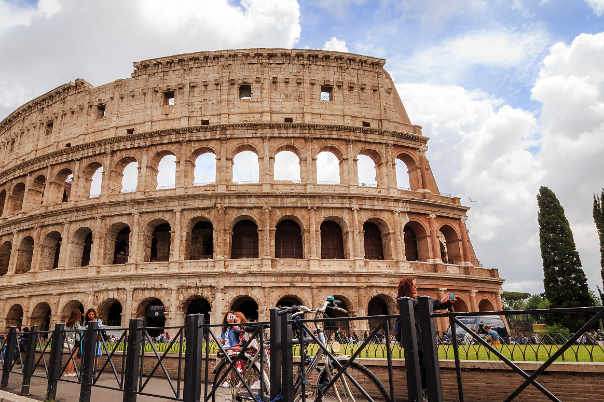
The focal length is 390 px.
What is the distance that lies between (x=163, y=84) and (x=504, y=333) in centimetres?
2340

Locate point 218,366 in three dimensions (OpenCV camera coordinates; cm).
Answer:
(-101, 198, 445)

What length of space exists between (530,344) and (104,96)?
1071 inches

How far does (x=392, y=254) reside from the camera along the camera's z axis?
71.6ft

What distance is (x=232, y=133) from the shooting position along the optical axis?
23.1 meters

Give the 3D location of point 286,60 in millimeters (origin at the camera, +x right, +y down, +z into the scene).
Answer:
(-1073, -8959, 25459)

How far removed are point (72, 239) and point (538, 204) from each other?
30.0 meters

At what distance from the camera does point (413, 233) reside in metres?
24.3

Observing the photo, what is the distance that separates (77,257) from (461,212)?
23.7m

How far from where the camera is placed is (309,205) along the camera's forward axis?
71.3 feet

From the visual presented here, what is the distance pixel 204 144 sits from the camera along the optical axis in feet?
75.8

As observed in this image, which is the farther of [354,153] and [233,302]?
[354,153]

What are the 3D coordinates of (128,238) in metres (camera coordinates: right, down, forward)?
(-11.52, 2.46, 24.67)

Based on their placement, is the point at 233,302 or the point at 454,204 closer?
the point at 233,302

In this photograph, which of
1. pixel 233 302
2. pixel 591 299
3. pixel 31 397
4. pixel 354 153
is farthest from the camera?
pixel 591 299

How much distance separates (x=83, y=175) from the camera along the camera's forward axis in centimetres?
2412

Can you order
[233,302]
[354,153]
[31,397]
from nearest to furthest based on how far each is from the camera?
[31,397]
[233,302]
[354,153]

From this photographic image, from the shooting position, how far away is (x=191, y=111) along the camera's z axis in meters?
24.2

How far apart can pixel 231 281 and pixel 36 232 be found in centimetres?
1406

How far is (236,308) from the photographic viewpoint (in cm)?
2200

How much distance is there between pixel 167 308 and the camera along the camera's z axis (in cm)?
1957

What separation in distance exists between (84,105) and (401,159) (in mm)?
21763

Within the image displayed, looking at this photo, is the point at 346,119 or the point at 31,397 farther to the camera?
the point at 346,119
